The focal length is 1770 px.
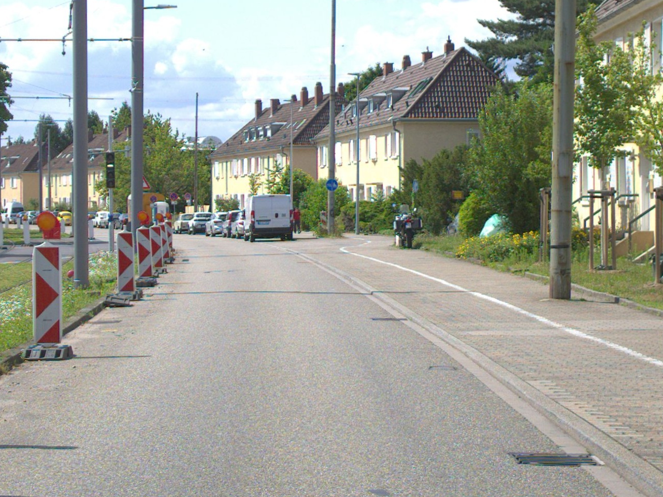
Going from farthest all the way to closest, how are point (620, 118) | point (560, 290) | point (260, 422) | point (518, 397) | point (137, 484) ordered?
point (620, 118)
point (560, 290)
point (518, 397)
point (260, 422)
point (137, 484)

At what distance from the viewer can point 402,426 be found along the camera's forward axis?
1198 centimetres

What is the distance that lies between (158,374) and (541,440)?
504 centimetres

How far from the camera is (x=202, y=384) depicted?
14.6m

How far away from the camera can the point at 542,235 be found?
44.5m

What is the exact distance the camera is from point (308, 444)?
11.0 meters

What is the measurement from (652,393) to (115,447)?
4.86 meters

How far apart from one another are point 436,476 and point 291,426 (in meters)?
2.16

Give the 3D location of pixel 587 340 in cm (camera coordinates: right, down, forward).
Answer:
(279, 100, 1939)

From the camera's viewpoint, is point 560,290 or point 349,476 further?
point 560,290

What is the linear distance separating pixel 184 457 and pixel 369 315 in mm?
13795

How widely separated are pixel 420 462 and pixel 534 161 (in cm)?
3550

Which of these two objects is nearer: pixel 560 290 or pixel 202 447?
pixel 202 447

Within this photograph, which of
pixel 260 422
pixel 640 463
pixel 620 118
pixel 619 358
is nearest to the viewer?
pixel 640 463

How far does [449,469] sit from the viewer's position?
1011 cm

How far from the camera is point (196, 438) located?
11130 mm

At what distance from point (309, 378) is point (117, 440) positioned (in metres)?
4.13

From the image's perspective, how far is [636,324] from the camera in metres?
21.6

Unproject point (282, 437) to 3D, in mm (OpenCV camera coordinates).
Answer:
(-307, 1187, 11197)

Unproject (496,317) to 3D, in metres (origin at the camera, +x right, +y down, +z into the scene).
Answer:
(2.18, 0.90, 23.50)

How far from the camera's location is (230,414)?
12.5 meters

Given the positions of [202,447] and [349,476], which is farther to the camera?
[202,447]

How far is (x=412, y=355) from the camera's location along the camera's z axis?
17.4 metres
